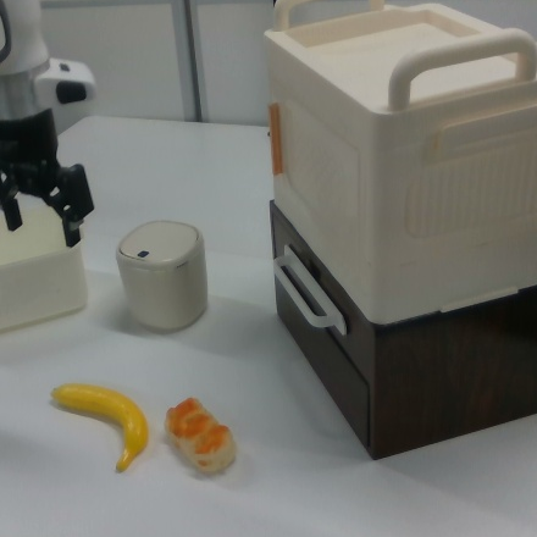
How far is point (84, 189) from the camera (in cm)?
84.5
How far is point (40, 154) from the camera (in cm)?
82.0
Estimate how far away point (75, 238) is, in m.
0.879
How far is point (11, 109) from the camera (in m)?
0.774
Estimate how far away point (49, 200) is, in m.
0.849
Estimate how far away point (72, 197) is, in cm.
83.4
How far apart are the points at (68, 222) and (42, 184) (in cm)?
5.4
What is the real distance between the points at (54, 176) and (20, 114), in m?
0.086
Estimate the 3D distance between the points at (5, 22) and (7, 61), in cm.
4.6
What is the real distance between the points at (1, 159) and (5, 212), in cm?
10.6
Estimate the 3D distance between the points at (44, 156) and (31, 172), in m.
0.034
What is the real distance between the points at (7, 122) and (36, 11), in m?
0.124
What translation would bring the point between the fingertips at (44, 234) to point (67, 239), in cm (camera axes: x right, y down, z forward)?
3.4, 0.8, -3.5
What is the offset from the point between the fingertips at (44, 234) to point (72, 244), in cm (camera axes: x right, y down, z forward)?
3.8, 1.4, -2.7
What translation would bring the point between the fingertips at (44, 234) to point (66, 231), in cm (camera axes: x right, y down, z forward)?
3.3, -0.1, -4.2
